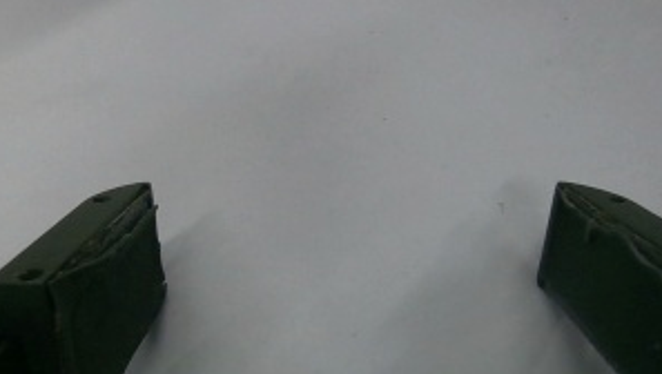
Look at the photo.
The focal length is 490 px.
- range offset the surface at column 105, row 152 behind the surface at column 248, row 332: 2.0 centimeters
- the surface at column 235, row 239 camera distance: 10.6 centimeters
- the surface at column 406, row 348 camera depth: 9.5 centimeters
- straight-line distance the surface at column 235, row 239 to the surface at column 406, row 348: 4.3 centimeters
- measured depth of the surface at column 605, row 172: 11.6 centimeters
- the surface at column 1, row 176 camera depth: 11.2 centimeters
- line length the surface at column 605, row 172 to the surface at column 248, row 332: 9.1 centimeters
